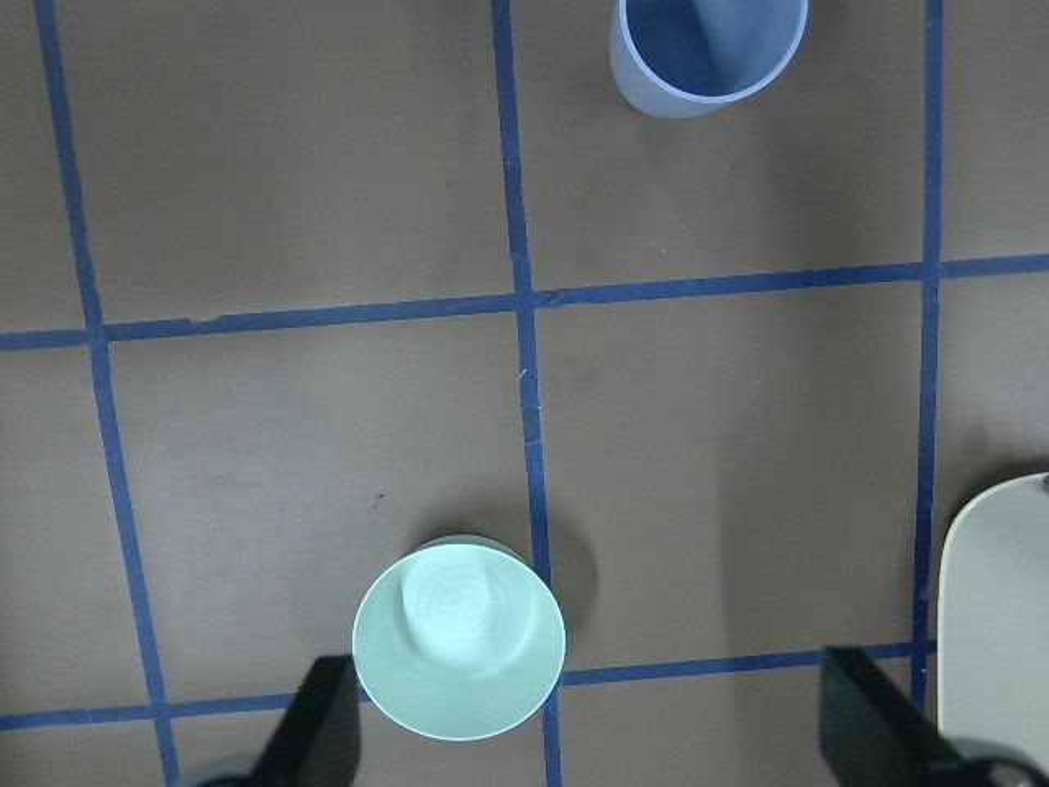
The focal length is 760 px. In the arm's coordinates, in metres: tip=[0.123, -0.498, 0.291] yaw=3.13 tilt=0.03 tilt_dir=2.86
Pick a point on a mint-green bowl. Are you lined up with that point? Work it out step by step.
Mint-green bowl: pixel (461, 641)
Where the gripper would land: (535, 433)
Gap right in the picture ≈ -0.048 m
Gap up in the picture ≈ -0.131 m
Picture right, in the arm's axes = (cos(yaw), sin(yaw)) = (cos(3.13), sin(3.13)) = (-1.000, 0.012)
Picture up, in the arm's axes = (-sin(yaw), cos(yaw)) = (-0.012, -1.000)
Move = gap right × picture right + gap up × picture up = -0.048 × (-1.000, 0.012) + (-0.131) × (-0.012, -1.000) = (0.050, 0.130) m
New position = tip + move = (0.123, -0.498) + (0.050, 0.130) = (0.173, -0.368) m
Distance to move = √(0.050² + 0.130²) = 0.139 m
Lined up (within 0.02 m)? 0.139 ≥ 0.02, so no
